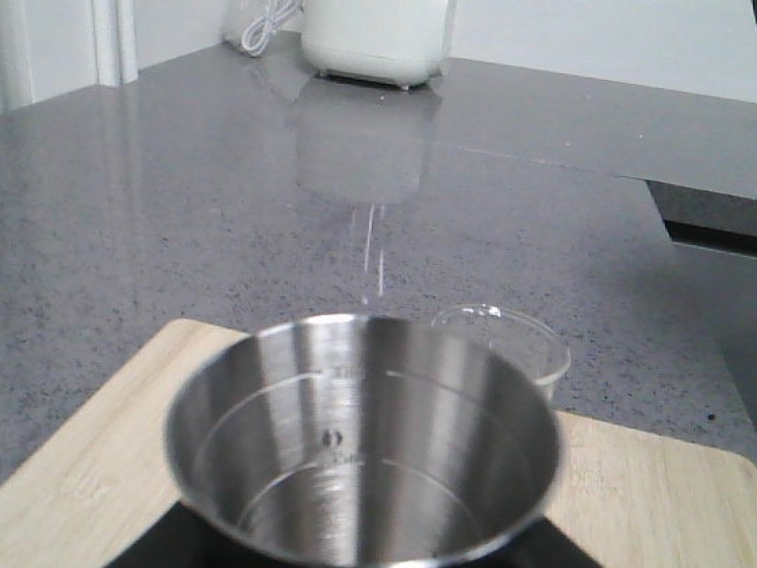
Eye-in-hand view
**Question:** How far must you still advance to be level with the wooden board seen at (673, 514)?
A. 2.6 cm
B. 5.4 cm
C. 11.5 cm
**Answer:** C

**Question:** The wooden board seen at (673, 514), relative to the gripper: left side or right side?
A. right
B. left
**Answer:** A

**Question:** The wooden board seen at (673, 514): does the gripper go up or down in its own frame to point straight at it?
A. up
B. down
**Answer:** B

